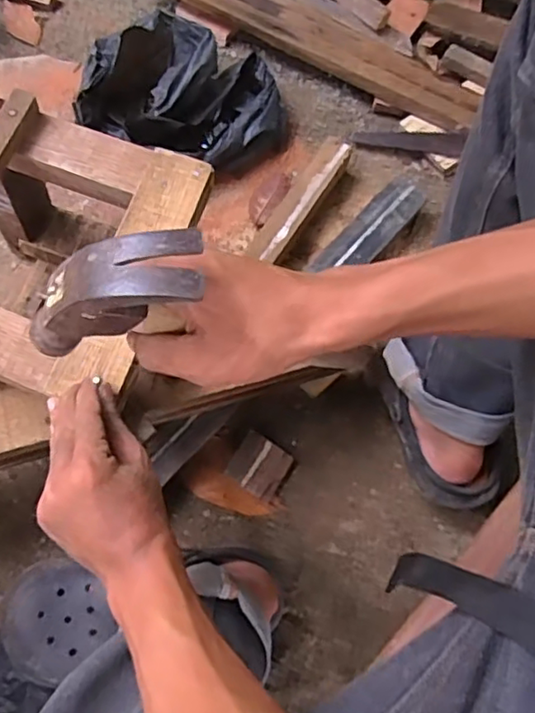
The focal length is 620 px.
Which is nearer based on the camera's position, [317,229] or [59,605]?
[59,605]

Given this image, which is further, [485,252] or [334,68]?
[334,68]

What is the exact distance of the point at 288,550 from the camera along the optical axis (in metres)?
0.715

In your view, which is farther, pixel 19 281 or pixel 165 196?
pixel 19 281

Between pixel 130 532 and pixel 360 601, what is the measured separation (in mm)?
376

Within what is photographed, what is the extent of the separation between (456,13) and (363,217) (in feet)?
1.238

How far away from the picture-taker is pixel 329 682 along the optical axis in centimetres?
67.3

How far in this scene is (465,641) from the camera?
35.4 centimetres

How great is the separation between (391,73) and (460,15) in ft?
0.503

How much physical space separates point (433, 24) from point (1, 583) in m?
0.940

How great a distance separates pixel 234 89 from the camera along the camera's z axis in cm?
82.0

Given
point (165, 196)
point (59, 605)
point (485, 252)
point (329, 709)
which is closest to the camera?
point (485, 252)

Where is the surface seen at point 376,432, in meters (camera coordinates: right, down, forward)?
(0.125, 0.086, 0.756)

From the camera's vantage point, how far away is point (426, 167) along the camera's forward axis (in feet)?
2.854

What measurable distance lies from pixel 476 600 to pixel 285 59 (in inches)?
30.49

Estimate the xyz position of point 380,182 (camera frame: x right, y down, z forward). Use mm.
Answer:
(154, -241, 850)

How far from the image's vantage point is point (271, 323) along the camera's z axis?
0.323 metres

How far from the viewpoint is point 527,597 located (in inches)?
13.89

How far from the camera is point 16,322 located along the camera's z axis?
1.581 ft

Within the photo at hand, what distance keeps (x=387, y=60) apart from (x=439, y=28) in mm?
117

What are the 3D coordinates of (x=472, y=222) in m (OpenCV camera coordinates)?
(0.161, -0.108, 0.500)

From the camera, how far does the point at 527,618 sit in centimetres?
34.4

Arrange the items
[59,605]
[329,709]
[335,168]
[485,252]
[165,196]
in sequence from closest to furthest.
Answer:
[485,252] < [329,709] < [165,196] < [59,605] < [335,168]
